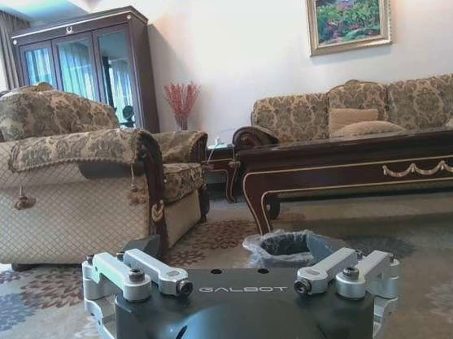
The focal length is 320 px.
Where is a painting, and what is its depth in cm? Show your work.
Position in the image: (349, 15)
Opposite edges: (308, 23), (388, 10)
Span in pixels = √((388 - 308)² + (23 - 10)²) = 81 px
Physical span ≈ 77.6 cm
Distance from the camera = focal length · physical span / span in pixels = 320 · 77.6 / 81 = 306.6 cm
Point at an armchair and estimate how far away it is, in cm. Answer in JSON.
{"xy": [83, 185], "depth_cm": 152.1}
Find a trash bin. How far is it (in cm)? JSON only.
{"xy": [278, 249], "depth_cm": 98.5}
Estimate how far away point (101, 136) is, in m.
1.334
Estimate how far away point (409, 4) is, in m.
3.131
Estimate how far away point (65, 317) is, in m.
1.146
